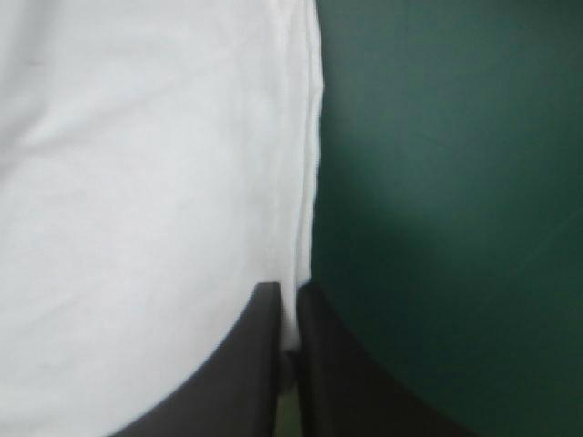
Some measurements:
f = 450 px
Tell me how far into the scene point (107, 222) sits, measured from the camera.
A. 13.7 inches
B. 8.5 inches
C. 3.2 inches
D. 5.2 inches
B
Would you say point (369, 231) lies more than 10 inches from where the camera is?
A. No
B. Yes
A
Estimate the camera's range to point (400, 282).
A. 20.6 inches
B. 32.4 inches
C. 8.3 inches
D. 13.1 inches
C
